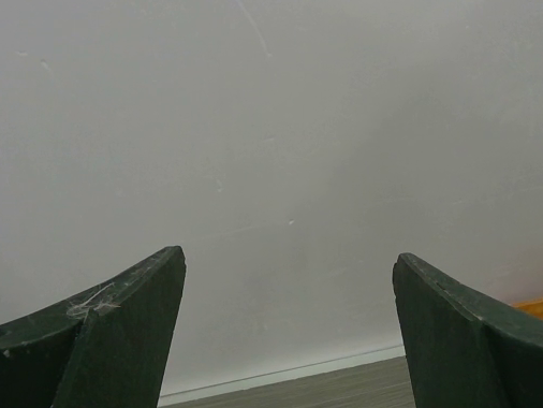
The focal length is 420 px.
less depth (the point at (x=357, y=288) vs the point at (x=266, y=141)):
the point at (x=266, y=141)
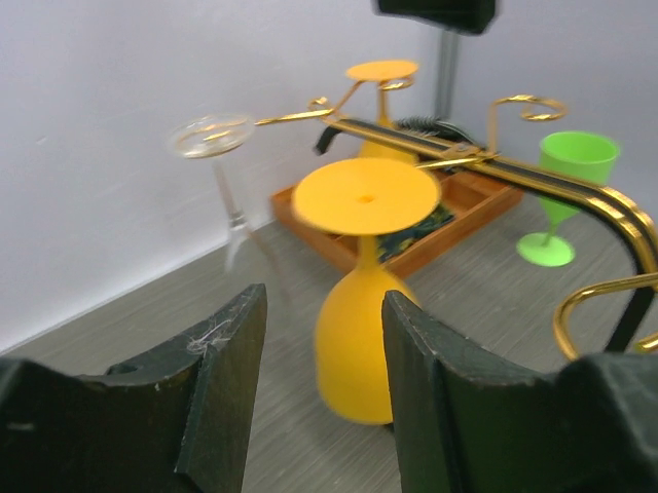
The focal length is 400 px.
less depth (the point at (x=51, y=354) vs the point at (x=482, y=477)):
the point at (x=482, y=477)
